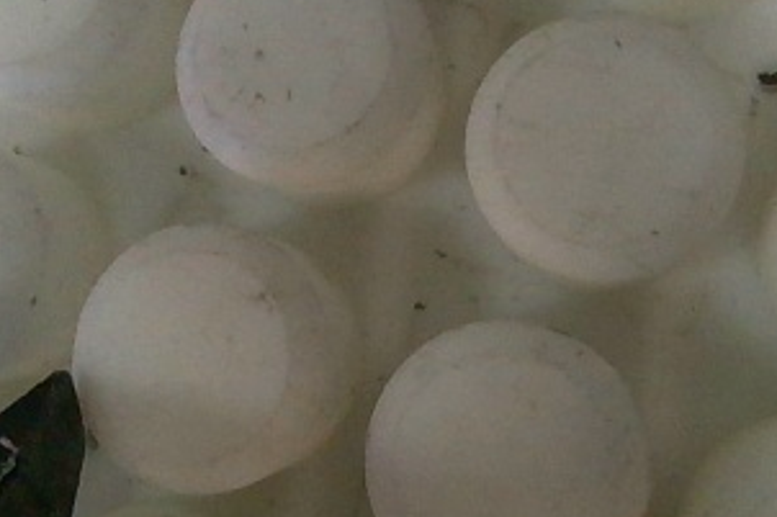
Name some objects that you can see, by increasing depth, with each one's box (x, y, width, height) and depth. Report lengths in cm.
1. white cylindrical peg: [466, 15, 280, 271]; 9.1 cm
2. white cylindrical peg: [75, 226, 280, 268]; 9.4 cm

